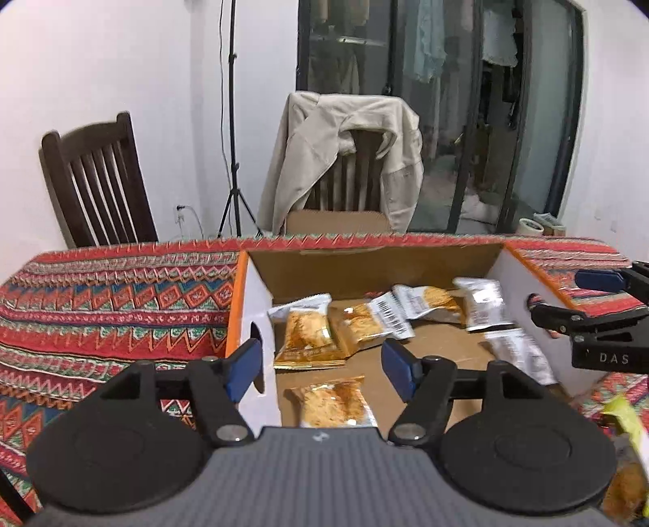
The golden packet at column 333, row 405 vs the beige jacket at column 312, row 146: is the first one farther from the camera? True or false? false
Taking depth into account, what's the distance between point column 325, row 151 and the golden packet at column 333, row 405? 94.5 cm
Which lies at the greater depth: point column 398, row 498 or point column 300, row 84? point column 300, row 84
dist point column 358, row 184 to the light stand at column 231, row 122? 72.7 cm
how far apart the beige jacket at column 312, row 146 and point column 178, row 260 73.9 cm
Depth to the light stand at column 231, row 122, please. 130.7 cm
